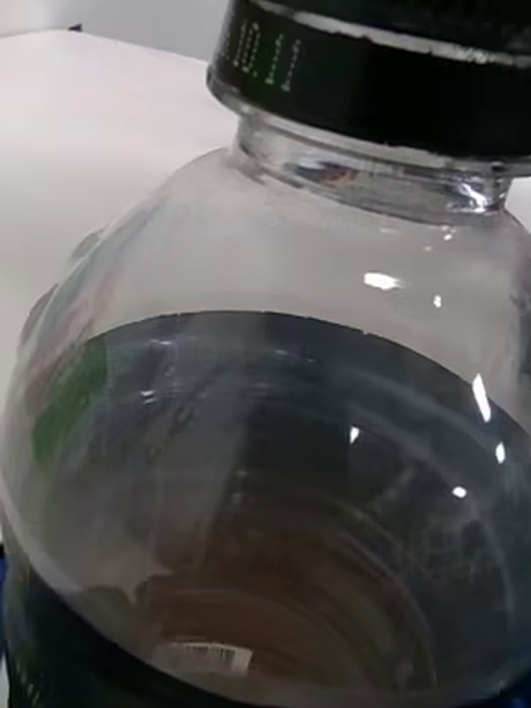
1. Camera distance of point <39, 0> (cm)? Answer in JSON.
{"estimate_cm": 83.8}
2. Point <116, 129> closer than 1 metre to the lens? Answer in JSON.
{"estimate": true}
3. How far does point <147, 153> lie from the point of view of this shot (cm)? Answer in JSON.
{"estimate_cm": 55.2}
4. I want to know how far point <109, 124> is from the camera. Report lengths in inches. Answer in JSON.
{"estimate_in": 23.6}
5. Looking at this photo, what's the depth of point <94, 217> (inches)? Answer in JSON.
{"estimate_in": 17.1}
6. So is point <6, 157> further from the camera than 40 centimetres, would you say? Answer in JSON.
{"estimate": true}
